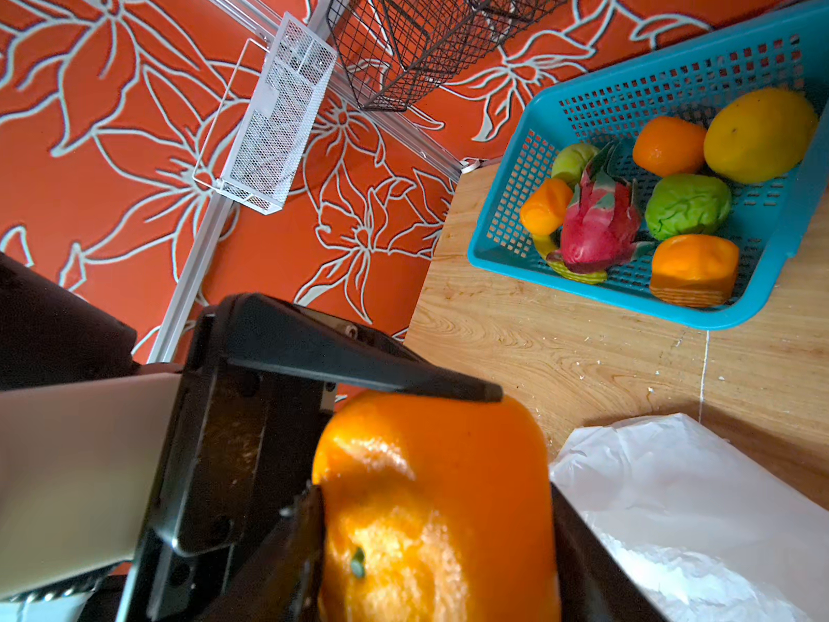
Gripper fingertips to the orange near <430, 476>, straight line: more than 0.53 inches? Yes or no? Yes
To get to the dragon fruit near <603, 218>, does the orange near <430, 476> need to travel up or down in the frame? Up
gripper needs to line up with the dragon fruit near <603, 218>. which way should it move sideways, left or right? Right
